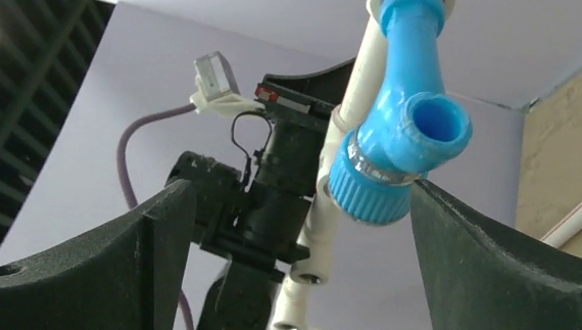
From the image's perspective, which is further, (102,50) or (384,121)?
(102,50)

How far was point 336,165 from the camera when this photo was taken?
178 millimetres

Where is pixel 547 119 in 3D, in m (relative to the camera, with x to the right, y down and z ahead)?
(0.475, -0.085, 0.796)

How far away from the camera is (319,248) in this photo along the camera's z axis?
41.9 centimetres

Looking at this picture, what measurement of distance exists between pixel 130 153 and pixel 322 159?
24.62 inches

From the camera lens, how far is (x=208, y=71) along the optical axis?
0.390 m

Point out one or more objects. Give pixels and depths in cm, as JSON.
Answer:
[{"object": "faucet", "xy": [405, 137], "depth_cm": 12.0}]

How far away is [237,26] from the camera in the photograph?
0.925 meters

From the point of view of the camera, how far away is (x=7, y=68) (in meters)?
2.286

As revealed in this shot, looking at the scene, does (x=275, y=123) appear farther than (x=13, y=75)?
No

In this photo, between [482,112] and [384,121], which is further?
[482,112]

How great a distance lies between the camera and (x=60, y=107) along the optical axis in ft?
9.188

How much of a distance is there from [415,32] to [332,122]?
150 millimetres

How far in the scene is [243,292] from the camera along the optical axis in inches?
14.65

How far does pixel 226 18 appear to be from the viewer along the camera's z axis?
91.4 centimetres

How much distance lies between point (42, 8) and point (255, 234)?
2.575 metres

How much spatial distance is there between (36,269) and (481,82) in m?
0.928

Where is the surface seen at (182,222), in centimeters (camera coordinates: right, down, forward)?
(-3.3, 1.7, 13.7)
